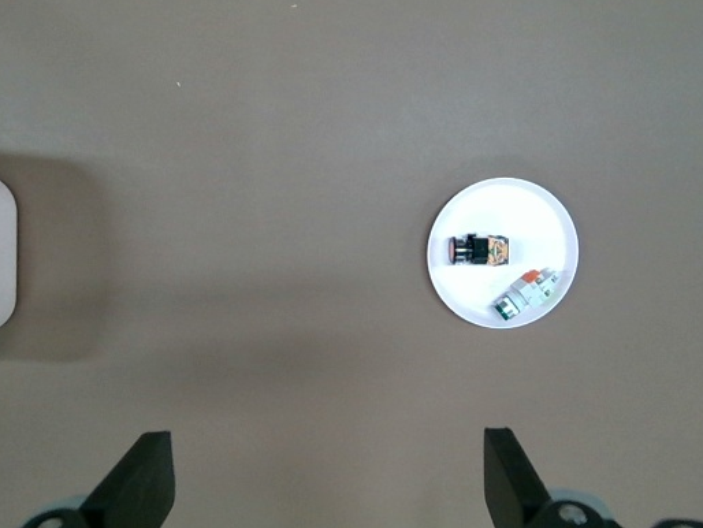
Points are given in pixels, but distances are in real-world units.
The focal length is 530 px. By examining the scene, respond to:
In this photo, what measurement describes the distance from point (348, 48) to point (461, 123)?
16.4cm

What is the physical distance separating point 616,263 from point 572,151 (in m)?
0.152

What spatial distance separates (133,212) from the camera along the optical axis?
654mm

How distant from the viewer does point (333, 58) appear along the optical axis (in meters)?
0.626

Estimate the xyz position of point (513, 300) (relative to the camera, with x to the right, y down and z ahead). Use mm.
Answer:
(196, 44, 637)

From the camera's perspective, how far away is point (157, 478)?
0.143 meters

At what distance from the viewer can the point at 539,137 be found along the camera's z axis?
63.6 centimetres

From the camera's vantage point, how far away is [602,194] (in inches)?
25.34

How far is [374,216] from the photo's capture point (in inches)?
25.63

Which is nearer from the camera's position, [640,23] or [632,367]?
[640,23]

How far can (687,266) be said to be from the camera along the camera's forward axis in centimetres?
65.4

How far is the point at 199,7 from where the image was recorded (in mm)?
621

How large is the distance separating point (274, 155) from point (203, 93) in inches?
4.43

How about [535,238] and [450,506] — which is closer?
[535,238]

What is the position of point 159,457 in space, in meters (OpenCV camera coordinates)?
(-0.051, 0.051, 0.143)

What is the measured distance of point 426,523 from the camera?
2.306 feet

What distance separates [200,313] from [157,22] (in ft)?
1.168

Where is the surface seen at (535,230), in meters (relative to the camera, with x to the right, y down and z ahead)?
(0.227, -0.042, 0.646)

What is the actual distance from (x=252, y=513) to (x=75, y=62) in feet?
1.997

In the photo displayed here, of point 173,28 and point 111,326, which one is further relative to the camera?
point 111,326

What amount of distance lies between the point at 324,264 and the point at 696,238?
467 mm
